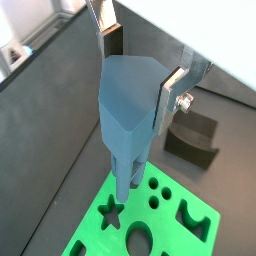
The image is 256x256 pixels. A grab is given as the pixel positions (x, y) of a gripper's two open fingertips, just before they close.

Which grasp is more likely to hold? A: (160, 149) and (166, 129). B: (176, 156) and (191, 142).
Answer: B

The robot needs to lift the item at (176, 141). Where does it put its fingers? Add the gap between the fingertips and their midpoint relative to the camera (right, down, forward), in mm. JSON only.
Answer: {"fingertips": [[193, 165], [196, 143]], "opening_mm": 51, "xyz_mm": [176, 47, 393]}

